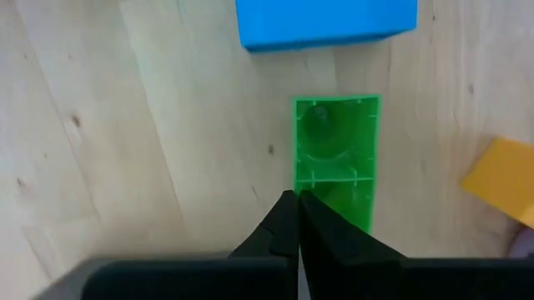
Is the pointing axis of your fingers within 3.1 centimetres of the blue brick located at 325,21? Return a boolean.
=> False
After a 2.9 centimetres push forward along its pointing axis, is the end effector still shy of the green brick located at 338,150? Return a boolean.
=> False
What's the depth to the blue brick located at 325,21?
=> 9.4 centimetres
Please give the horizontal and the vertical move that line up the jaws with the green brick located at 338,150.
=> Right by 1.9 centimetres and up by 1.7 centimetres
